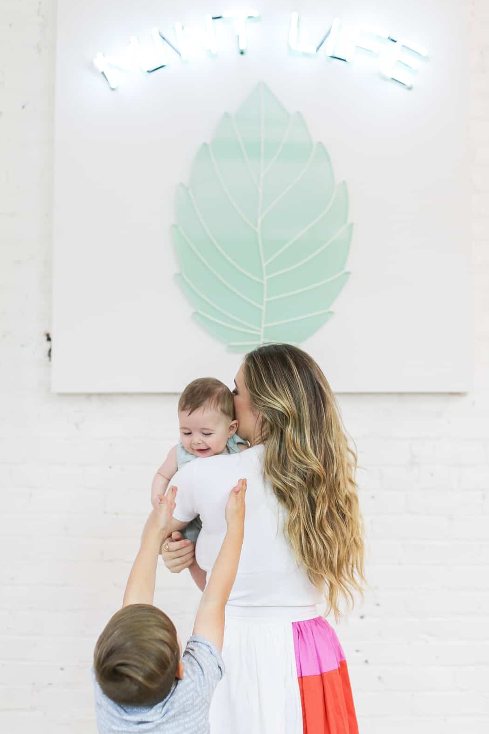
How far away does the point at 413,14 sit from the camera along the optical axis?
2.40 m

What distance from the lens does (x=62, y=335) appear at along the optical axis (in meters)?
2.37

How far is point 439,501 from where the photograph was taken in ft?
7.73

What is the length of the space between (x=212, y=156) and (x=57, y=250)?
60cm

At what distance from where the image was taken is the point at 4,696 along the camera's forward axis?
235 centimetres

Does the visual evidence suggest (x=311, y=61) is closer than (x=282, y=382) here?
No

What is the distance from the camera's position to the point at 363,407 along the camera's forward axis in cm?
237

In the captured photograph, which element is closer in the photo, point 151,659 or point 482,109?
point 151,659

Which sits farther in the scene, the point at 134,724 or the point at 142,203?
the point at 142,203

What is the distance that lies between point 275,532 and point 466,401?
3.88 feet

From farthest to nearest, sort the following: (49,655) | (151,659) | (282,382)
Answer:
(49,655) → (282,382) → (151,659)

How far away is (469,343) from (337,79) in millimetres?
985

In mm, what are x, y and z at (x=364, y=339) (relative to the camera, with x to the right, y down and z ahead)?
(395, -91, 2347)

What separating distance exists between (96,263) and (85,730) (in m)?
1.53

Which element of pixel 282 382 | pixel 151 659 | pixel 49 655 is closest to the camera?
pixel 151 659

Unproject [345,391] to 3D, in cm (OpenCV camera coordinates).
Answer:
(33, 8, 234)

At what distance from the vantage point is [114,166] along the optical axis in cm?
240

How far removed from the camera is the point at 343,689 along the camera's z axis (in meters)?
1.52

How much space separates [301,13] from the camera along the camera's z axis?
2399mm

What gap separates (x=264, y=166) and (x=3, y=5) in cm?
107

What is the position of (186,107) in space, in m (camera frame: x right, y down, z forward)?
(-0.19, -0.87, 2.40)

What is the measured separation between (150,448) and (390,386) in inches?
32.2

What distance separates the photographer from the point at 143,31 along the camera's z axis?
242cm
